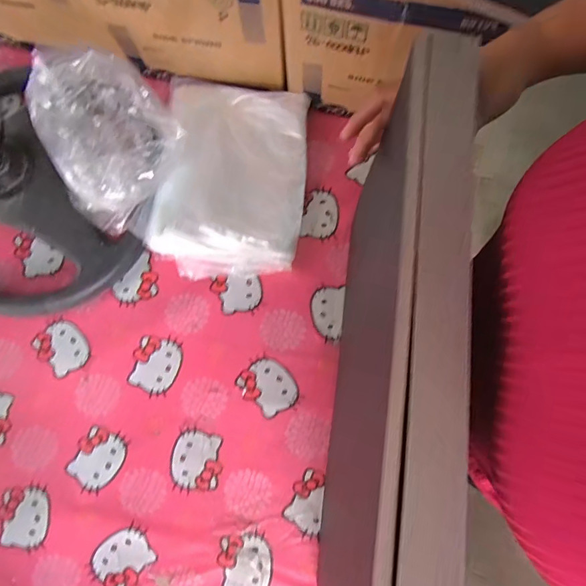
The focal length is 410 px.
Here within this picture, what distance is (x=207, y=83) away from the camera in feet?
2.163

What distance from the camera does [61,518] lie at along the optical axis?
1.904 ft

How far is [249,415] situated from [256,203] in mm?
320

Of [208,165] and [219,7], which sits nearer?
[219,7]

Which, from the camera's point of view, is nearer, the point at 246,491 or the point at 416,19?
the point at 416,19

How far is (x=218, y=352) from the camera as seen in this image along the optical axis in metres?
0.616

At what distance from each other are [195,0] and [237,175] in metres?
0.226

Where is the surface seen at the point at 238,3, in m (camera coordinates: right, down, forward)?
(-0.068, -0.360, 0.511)

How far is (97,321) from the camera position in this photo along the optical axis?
0.629 metres

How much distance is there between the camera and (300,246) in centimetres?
63.5

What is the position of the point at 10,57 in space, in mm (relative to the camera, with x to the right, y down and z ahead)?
(-479, -398, 696)

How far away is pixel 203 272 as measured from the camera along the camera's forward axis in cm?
62.2

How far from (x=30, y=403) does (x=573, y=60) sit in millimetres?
756

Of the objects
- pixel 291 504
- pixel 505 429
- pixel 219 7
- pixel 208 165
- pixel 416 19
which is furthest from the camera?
pixel 208 165

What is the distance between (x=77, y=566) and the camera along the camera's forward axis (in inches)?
22.58

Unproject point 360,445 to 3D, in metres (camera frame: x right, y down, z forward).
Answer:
(0.092, 0.206, 0.556)

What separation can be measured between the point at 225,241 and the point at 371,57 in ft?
1.034

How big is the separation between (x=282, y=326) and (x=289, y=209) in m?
0.181

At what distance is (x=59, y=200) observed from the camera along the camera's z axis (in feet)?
1.929

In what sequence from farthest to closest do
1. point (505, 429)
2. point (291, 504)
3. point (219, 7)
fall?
point (291, 504) → point (219, 7) → point (505, 429)

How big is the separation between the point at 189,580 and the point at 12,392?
1.226 ft

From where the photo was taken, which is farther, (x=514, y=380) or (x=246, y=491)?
(x=246, y=491)

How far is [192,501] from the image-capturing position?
0.580m
